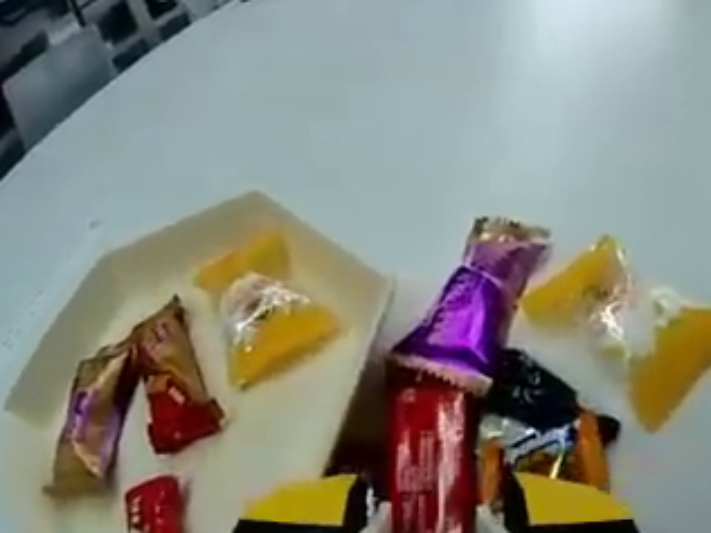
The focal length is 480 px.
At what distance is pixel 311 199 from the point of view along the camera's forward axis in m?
0.283

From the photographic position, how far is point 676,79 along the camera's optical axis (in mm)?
268

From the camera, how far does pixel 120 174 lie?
43.8cm

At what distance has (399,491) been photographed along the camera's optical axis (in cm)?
13.3

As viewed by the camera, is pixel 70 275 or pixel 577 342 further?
pixel 70 275

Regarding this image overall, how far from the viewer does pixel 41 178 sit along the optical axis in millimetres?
573

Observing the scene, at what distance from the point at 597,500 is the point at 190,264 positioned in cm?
23.2

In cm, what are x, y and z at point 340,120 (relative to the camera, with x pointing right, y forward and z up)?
(-1.3, 35.0, 11.1)

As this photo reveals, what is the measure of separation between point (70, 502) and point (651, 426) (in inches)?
9.41

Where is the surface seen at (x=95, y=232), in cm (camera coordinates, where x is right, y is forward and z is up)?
(-22.5, 36.5, 2.9)

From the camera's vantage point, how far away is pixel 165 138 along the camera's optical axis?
1.518 feet

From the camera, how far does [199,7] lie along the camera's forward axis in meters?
1.715

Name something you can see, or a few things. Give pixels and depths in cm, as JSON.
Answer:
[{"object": "cream tray", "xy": [104, 322], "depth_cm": 24.9}, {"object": "purple bar", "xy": [471, 313], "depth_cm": 17.0}, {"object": "red wrapped snack bar", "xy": [430, 462], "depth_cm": 13.6}, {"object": "dark wrapper", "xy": [529, 394], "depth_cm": 14.9}]

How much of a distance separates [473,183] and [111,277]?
0.215 meters

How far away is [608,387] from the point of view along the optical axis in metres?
0.143

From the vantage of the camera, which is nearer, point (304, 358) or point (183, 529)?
point (183, 529)

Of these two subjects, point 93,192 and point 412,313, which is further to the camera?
point 93,192

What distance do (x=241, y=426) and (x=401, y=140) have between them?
0.203 metres
